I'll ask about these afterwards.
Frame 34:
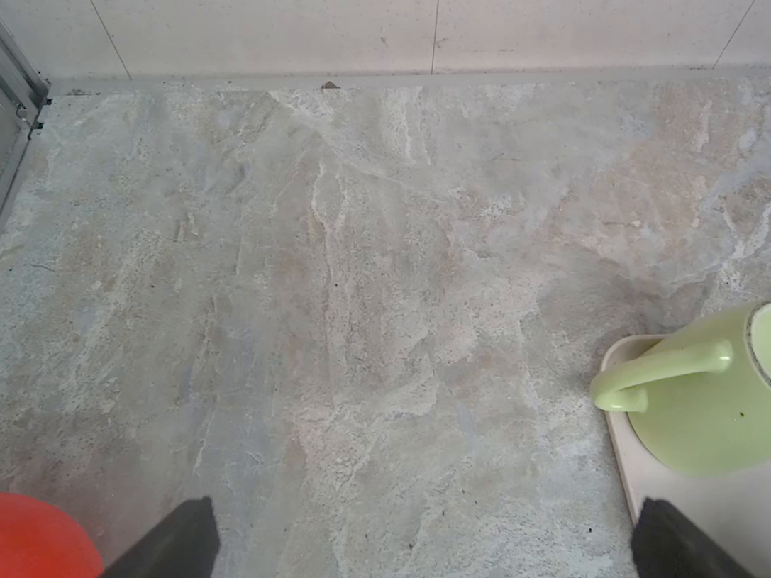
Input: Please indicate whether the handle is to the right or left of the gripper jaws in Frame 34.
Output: right
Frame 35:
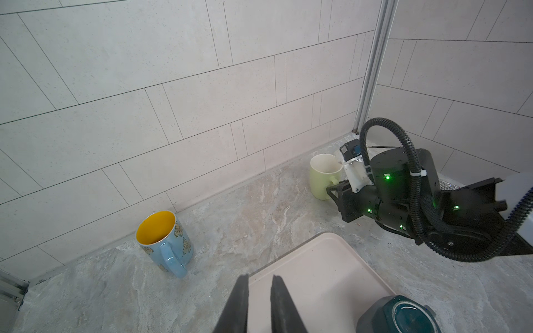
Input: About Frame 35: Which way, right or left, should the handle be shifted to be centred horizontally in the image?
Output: right
